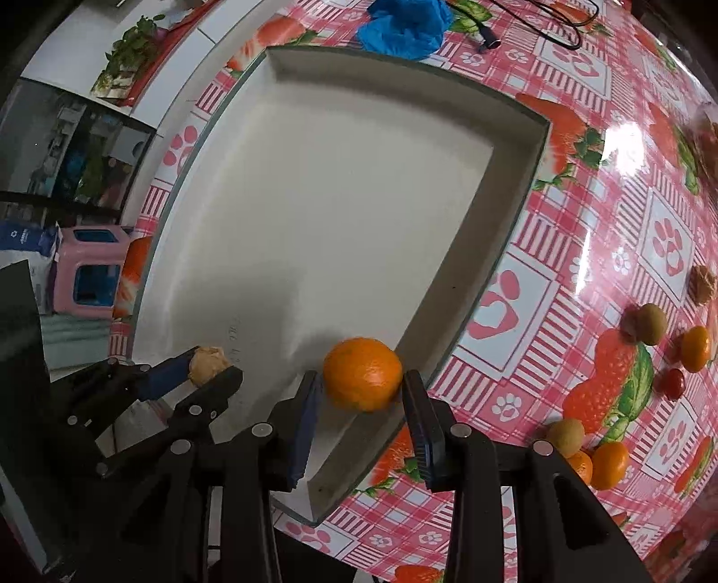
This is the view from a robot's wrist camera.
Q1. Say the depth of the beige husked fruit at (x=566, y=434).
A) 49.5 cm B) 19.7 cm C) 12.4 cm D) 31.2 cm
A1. C) 12.4 cm

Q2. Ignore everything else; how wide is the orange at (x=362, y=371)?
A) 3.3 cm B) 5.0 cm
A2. A) 3.3 cm

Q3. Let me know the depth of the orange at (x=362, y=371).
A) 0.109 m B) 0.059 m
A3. A) 0.109 m

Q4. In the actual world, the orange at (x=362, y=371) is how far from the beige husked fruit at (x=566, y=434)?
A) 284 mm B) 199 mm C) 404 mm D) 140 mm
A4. D) 140 mm

